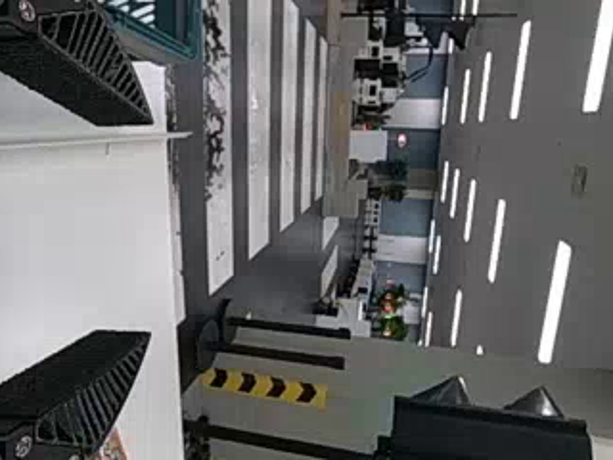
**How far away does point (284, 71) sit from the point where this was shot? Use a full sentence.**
Seen from the camera, point (284, 71) lies at a depth of 3923mm.

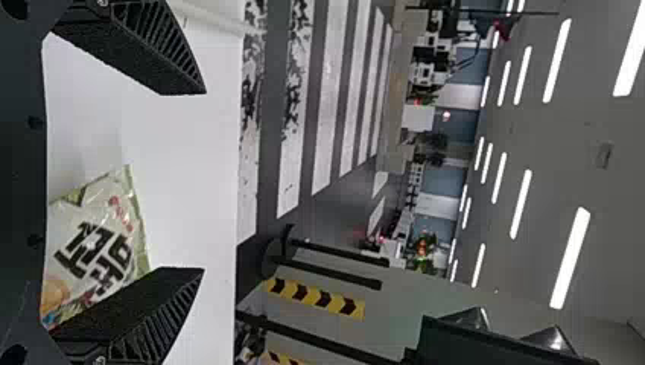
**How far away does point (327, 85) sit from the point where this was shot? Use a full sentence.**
Seen from the camera, point (327, 85) lies at a depth of 3186mm.

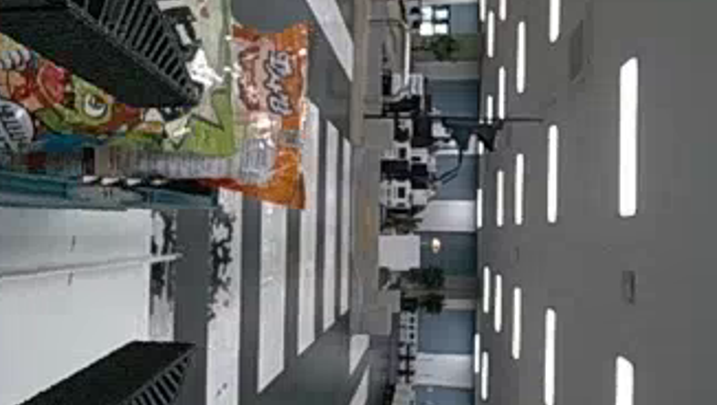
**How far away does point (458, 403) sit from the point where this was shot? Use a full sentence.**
Seen from the camera, point (458, 403) lies at a depth of 14010mm.

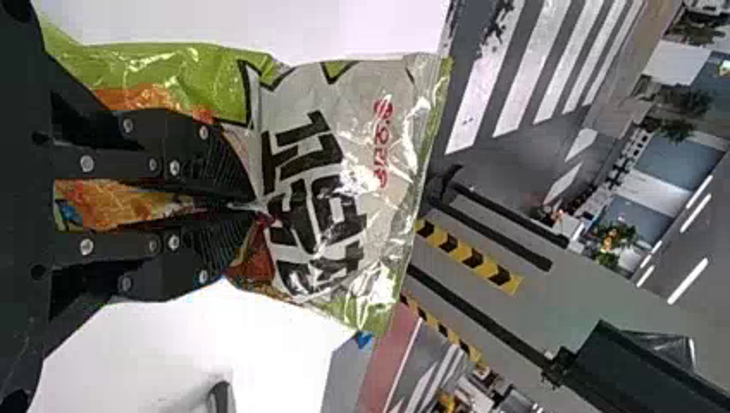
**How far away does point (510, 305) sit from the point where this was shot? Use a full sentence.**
Seen from the camera, point (510, 305) lies at a depth of 2241mm.

